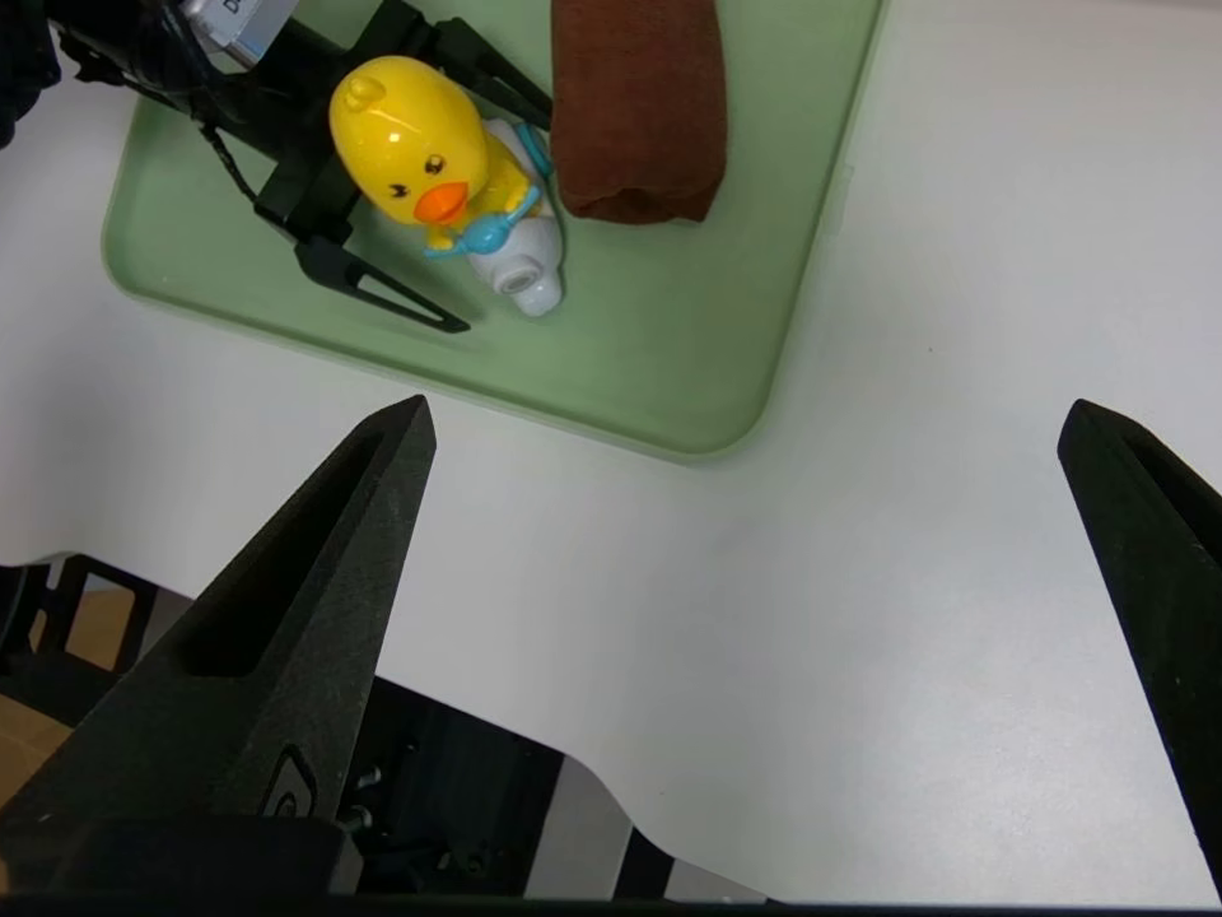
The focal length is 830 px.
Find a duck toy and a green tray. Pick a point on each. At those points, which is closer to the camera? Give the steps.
Duck toy: pixel (447, 167), depth: about 29.7 cm
Green tray: pixel (640, 367), depth: about 37.5 cm
Comparison: 29.7 < 37.5
Closer: duck toy
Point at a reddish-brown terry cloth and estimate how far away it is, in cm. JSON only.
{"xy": [640, 91], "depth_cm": 31.8}
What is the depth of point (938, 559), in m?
0.338
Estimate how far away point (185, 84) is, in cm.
33.0
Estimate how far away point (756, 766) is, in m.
0.350
